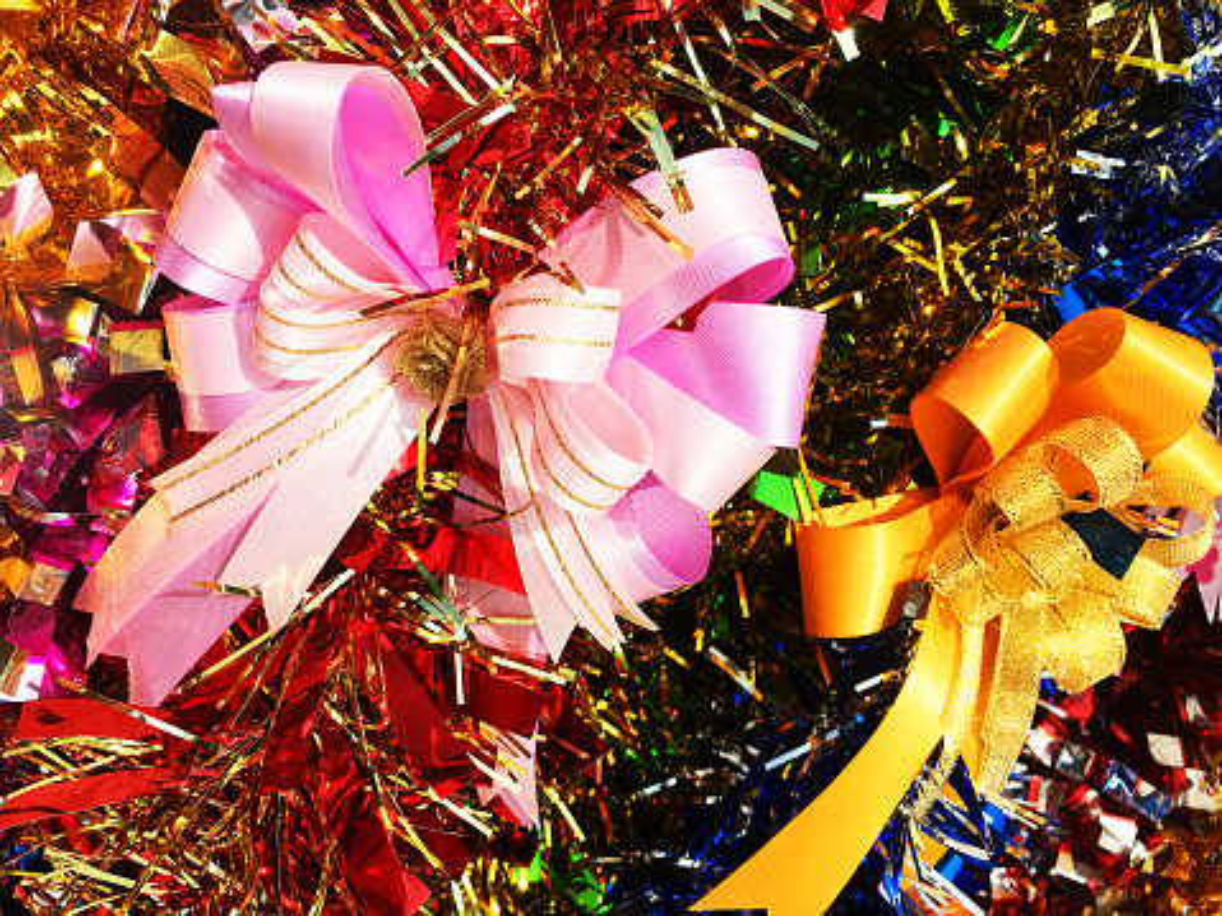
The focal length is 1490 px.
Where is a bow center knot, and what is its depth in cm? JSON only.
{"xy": [445, 358], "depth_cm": 33.7}
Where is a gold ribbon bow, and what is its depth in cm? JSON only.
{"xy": [1049, 580], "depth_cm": 36.7}
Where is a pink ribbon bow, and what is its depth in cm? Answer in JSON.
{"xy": [353, 412], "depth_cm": 34.0}
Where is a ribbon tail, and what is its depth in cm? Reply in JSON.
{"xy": [547, 542], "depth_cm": 34.1}
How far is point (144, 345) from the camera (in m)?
0.367
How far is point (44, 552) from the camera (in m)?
0.377
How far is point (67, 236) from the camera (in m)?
0.362
